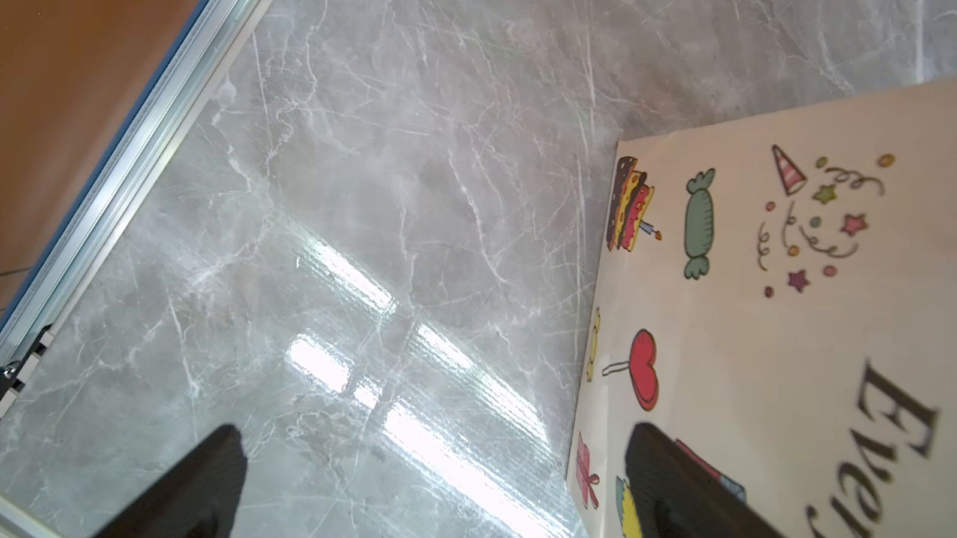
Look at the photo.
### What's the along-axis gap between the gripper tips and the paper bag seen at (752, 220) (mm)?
59 millimetres

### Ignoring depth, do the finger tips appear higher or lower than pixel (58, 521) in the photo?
higher

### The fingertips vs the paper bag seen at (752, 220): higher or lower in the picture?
lower

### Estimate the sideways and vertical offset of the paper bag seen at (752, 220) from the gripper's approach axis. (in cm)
10.6 centimetres right, 2.6 centimetres up

